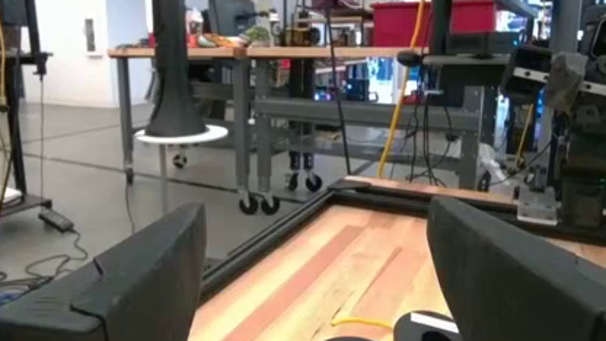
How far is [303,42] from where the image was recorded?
8.357ft

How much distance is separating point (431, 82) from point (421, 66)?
0.054m

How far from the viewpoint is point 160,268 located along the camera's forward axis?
7.9 cm

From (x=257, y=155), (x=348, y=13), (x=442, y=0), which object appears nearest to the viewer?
(x=442, y=0)

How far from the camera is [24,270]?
208.8 centimetres

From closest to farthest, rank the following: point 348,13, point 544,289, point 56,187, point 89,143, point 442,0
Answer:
1. point 544,289
2. point 442,0
3. point 348,13
4. point 56,187
5. point 89,143

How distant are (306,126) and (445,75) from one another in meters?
1.867

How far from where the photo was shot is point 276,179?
10.896 ft

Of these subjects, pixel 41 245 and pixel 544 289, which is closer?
pixel 544 289

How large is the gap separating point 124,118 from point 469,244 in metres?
3.526

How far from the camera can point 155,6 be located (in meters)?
1.831

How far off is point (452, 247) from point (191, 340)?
39.6cm

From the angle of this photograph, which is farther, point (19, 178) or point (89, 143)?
point (89, 143)

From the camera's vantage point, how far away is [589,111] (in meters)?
0.544

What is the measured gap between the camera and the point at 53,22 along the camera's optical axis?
5457 mm

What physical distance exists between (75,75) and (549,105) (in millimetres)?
6045

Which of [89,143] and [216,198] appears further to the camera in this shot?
[89,143]

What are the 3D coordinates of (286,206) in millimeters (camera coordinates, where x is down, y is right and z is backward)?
(221, -112, -3000)

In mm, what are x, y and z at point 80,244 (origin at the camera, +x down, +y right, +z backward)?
(377, -1142, -2376)

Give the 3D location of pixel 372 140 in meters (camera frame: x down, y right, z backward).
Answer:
(-0.176, 0.392, -2.744)

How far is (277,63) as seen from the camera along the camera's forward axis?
8.967 feet

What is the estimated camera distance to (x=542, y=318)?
0.073 m

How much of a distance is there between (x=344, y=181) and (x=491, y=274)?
2.571ft
